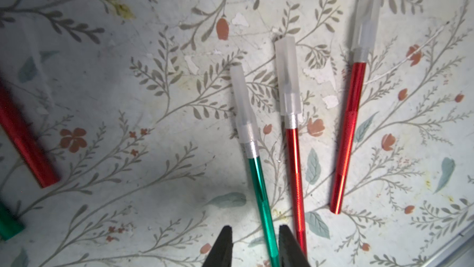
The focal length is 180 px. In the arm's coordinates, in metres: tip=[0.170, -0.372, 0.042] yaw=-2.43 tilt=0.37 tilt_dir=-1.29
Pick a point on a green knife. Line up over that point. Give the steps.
Green knife: pixel (259, 189)
Spot straight below the gripper: (247, 207)
Gap right in the picture ≈ 0.007 m
Gap up in the picture ≈ 0.015 m
Picture right, in the arm's axes = (cos(yaw), sin(yaw)) = (cos(-2.43), sin(-2.43)) = (-0.757, -0.653)
Picture up, in the arm's axes = (-sin(yaw), cos(yaw)) = (0.653, -0.757)
Move = gap right × picture right + gap up × picture up = 0.007 × (-0.757, -0.653) + 0.015 × (0.653, -0.757) = (0.004, -0.016) m
Target = tip + move = (0.170, -0.372) + (0.004, -0.016) = (0.174, -0.388) m
Distance to move = √(0.004² + (-0.016)²) = 0.016 m
Lined up to begin with (within 0.02 m)? 0.016 < 0.02, so yes
